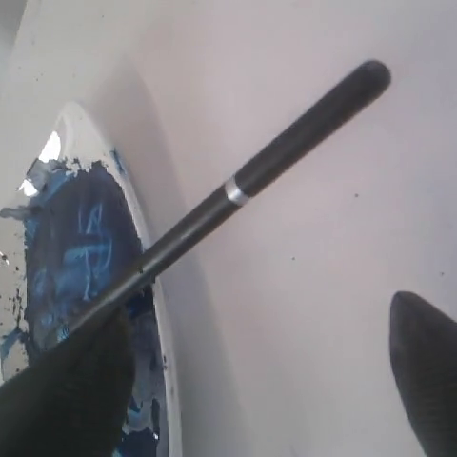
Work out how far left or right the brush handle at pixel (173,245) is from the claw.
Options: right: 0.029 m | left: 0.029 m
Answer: left: 0.029 m
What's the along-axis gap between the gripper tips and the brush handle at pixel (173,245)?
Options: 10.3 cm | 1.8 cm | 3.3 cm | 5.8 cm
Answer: 5.8 cm
